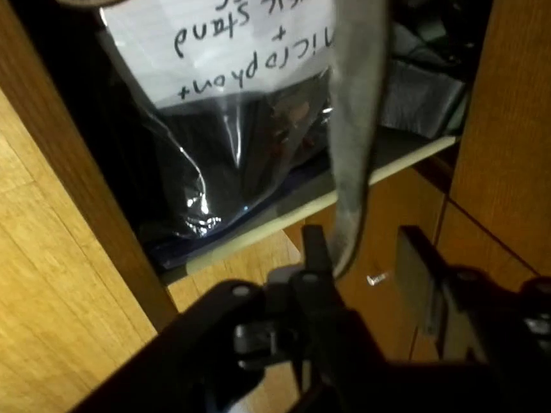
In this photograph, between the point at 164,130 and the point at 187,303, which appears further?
the point at 187,303

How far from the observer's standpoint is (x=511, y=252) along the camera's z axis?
30.4 centimetres

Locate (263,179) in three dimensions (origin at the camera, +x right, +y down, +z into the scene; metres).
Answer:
(-0.007, -0.016, 0.275)

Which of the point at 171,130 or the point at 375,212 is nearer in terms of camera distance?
the point at 171,130

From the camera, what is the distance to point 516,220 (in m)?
0.29

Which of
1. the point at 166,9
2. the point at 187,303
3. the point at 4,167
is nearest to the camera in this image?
the point at 166,9

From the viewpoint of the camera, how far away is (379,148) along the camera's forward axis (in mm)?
333

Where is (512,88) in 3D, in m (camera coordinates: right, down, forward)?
(0.125, -0.062, 0.246)

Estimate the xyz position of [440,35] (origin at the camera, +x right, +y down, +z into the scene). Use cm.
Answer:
(9.6, -10.0, 27.4)

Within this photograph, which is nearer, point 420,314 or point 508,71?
point 420,314

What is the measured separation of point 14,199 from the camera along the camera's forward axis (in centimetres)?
129.2

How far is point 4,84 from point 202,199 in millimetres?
117

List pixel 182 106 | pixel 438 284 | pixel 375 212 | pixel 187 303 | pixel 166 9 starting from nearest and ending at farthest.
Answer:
pixel 438 284 → pixel 166 9 → pixel 182 106 → pixel 375 212 → pixel 187 303

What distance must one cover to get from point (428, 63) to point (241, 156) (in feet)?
0.43

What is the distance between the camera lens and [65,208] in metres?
1.39

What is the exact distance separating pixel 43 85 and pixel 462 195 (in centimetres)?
26.5

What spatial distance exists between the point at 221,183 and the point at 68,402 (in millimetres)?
2134

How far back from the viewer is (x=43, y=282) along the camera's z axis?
152.4 cm

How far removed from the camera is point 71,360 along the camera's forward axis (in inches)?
72.43

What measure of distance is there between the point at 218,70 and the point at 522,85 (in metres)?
0.15

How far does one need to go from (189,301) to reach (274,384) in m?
1.31

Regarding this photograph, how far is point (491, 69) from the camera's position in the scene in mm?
253

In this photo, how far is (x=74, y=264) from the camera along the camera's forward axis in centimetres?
153.7
